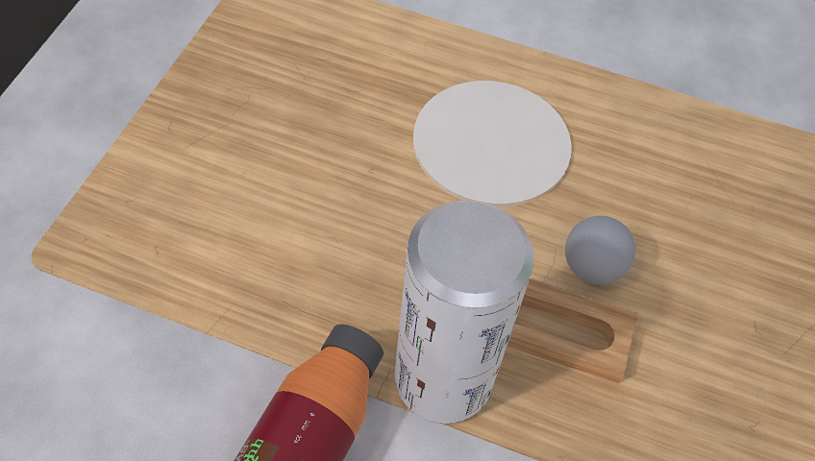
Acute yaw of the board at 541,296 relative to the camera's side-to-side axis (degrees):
19
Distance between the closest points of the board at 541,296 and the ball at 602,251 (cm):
0.9
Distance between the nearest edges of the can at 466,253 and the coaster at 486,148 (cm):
9.3
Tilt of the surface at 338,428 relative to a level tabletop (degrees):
47
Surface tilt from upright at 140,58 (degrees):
90
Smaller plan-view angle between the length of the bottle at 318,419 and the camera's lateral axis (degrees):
64
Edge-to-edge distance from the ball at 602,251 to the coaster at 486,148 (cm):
4.0
